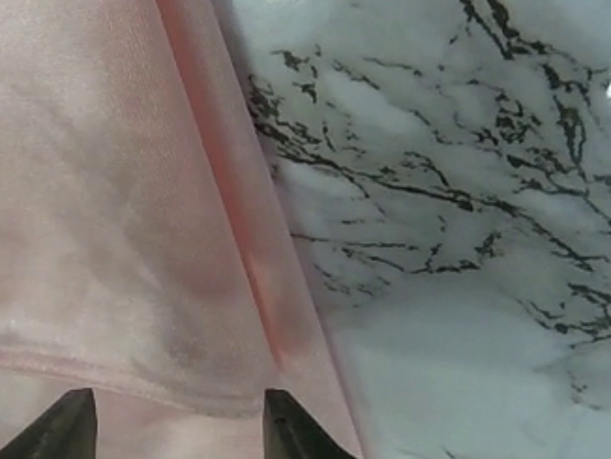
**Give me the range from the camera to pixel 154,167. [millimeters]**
It's roughly 148 millimeters from the lens.

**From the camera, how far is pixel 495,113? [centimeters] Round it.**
The depth is 12 centimeters.

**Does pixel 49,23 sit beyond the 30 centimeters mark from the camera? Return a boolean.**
False

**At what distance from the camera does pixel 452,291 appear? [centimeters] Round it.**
That's 15 centimeters.

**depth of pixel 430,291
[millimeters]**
148 millimeters.

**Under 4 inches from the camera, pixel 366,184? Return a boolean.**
False

